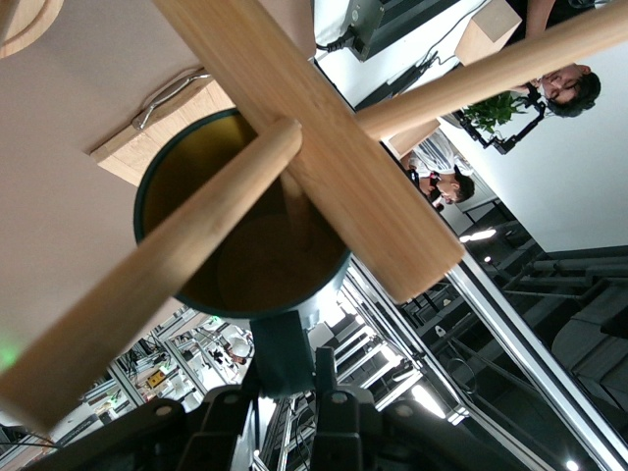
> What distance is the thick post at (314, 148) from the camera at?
That's 0.099 metres.
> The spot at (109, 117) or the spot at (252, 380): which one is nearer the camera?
The spot at (252, 380) is nearer.
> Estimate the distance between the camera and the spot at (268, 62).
It's about 0.098 metres away.
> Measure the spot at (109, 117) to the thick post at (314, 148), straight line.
0.395 metres
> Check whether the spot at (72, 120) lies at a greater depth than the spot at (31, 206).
No
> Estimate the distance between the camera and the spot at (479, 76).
Roughly 0.092 metres from the viewpoint.
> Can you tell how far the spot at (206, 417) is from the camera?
I'd say 0.109 metres.
